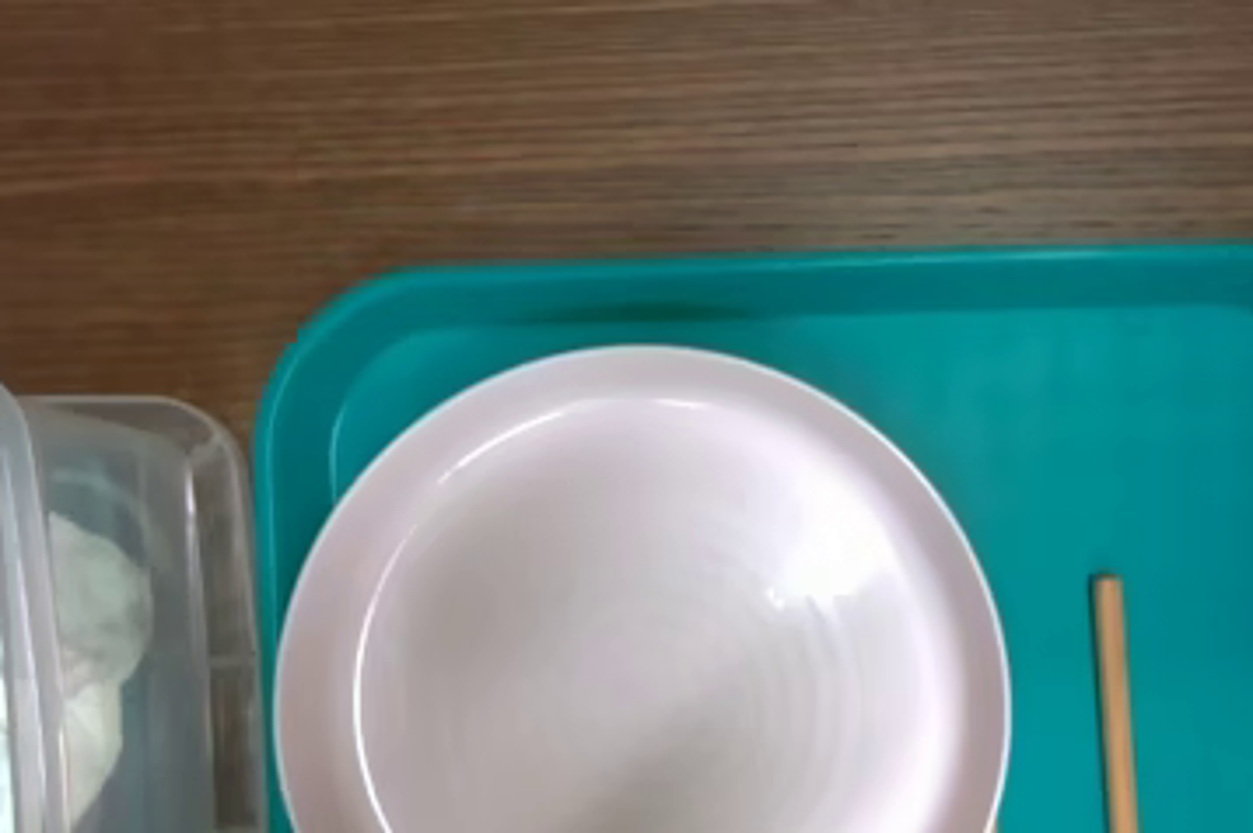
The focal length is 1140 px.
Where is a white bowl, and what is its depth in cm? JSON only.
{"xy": [649, 677], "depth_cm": 30.5}
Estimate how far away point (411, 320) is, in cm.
29.8
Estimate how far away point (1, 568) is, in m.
0.205
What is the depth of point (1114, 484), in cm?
30.9
